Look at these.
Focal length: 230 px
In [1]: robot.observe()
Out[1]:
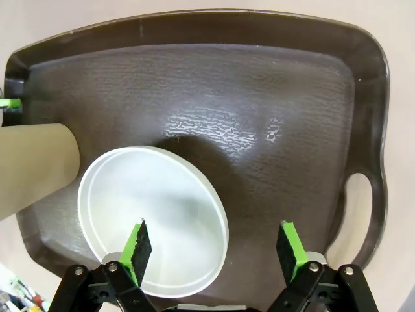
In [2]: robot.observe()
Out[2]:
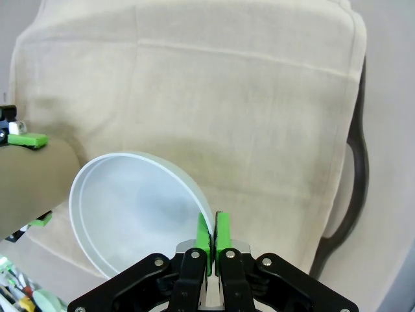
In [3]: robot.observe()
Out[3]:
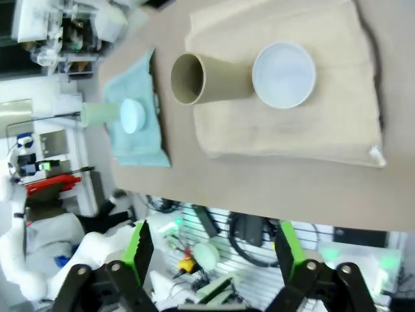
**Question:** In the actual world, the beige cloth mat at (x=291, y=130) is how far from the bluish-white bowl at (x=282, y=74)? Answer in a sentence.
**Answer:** Between the beige cloth mat at (x=291, y=130) and the bluish-white bowl at (x=282, y=74), the distance is 106 millimetres.

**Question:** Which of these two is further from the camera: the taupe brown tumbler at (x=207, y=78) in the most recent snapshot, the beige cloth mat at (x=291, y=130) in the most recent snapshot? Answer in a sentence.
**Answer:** Of the taupe brown tumbler at (x=207, y=78) in the most recent snapshot and the beige cloth mat at (x=291, y=130) in the most recent snapshot, the camera is farther from the beige cloth mat.

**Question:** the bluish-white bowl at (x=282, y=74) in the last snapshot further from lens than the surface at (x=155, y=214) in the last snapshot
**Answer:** no

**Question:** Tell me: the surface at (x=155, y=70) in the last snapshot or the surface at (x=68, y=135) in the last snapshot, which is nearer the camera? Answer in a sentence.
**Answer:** Weighing the surface at (x=155, y=70) in the last snapshot against the surface at (x=68, y=135) in the last snapshot for camera distance, the nearer is the surface at (x=155, y=70) in the last snapshot.

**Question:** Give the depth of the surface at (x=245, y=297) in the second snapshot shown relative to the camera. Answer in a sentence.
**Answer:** The z-distance from the camera to the surface at (x=245, y=297) in the second snapshot shown is 74 millimetres.

